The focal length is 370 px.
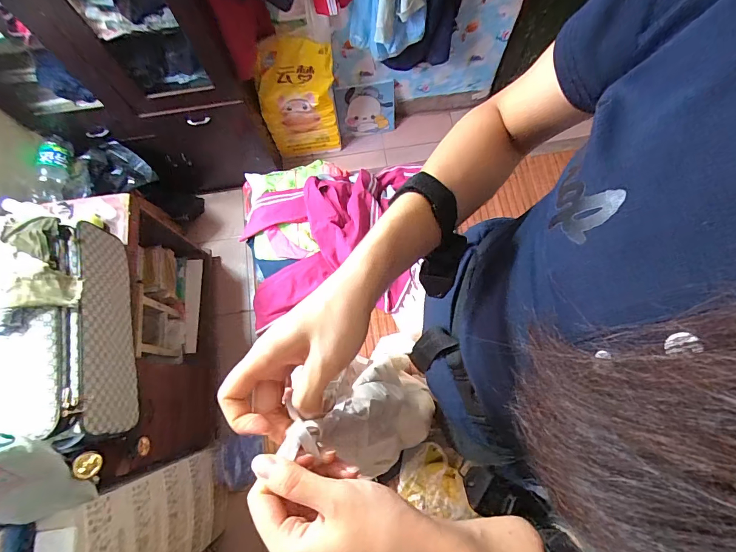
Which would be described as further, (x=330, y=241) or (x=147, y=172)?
(x=147, y=172)

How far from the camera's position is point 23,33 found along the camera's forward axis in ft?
3.62

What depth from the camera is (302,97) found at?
5.192ft

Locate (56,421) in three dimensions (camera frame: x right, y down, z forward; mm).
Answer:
(-668, 312, 804)

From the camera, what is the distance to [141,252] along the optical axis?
5.090ft

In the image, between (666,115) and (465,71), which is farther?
(465,71)

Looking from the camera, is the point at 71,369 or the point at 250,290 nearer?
the point at 71,369

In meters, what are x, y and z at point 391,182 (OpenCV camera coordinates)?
(0.090, -0.356, 1.420)

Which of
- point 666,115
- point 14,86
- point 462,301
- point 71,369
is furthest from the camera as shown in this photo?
point 14,86

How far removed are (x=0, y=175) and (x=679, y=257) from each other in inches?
71.52

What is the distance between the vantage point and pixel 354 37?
150.0 centimetres

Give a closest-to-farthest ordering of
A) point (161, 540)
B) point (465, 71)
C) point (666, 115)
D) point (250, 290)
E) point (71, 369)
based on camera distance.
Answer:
1. point (666, 115)
2. point (71, 369)
3. point (161, 540)
4. point (465, 71)
5. point (250, 290)

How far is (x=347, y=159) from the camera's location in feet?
6.45

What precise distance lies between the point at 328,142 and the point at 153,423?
4.675 feet

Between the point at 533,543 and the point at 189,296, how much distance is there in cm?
168.8

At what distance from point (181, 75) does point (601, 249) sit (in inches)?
61.12

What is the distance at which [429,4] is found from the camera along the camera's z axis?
127.7 centimetres

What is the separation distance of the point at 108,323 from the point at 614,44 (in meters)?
1.18

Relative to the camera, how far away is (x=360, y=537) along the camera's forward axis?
0.22 metres

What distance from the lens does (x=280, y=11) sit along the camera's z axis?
1.37 metres

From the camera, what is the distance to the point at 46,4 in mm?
1020

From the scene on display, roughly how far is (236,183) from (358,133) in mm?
696

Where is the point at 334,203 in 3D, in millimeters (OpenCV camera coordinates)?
(-120, -262, 1349)
